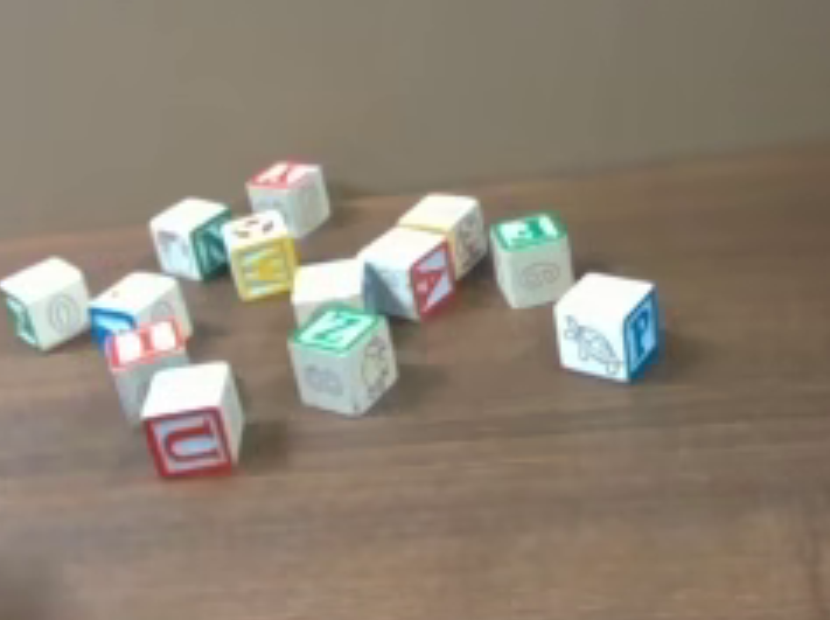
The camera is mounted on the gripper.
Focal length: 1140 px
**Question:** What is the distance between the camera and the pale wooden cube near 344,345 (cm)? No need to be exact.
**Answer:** Seen from the camera, the pale wooden cube near 344,345 lies at a depth of 45 cm.

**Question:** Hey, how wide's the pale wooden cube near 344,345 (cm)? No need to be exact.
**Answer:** The pale wooden cube near 344,345 is roughly 4 cm across.

